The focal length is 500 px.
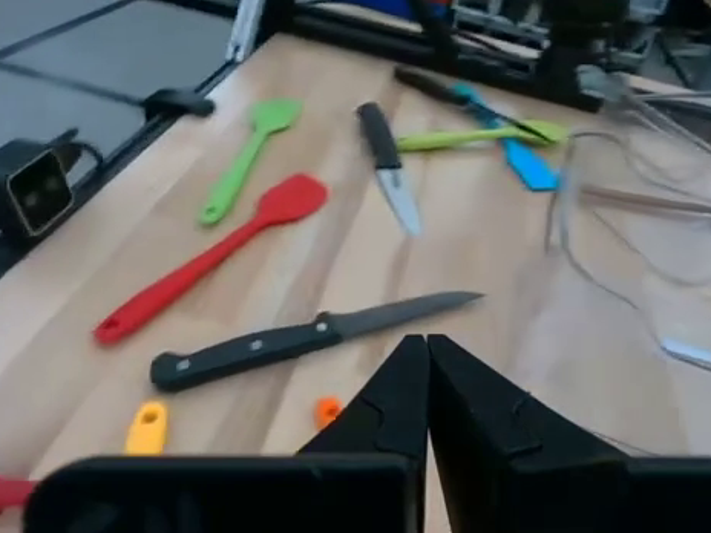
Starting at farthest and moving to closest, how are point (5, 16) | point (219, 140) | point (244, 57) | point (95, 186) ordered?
point (5, 16), point (244, 57), point (219, 140), point (95, 186)

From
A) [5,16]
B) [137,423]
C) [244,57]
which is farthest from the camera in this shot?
[5,16]

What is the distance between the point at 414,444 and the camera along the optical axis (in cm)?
6.0

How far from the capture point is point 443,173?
45.6 cm

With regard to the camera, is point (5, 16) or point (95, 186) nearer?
point (95, 186)

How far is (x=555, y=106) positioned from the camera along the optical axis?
0.603 metres

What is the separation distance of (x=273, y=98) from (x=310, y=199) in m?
0.172

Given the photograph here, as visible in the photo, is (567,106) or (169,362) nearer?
(169,362)

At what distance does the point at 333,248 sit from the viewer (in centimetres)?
36.2

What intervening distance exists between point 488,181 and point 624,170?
0.172 meters

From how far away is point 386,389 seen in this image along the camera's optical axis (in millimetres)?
76

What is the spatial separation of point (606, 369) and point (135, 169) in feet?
1.235

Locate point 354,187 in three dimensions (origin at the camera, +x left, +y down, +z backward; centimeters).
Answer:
(0.0, -6.7, -42.0)

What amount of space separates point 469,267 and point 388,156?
13.4 centimetres

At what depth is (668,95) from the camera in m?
0.602

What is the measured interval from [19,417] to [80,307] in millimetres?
71

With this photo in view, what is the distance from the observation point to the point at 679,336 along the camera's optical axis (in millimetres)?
350

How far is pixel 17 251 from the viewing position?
316 millimetres

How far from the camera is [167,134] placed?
43.6cm

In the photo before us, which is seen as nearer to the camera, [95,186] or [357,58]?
[95,186]

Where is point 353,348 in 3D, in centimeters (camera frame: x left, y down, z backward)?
(0.1, 5.0, -30.4)

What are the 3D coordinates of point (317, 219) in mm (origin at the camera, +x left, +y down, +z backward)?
(29, -36, -384)
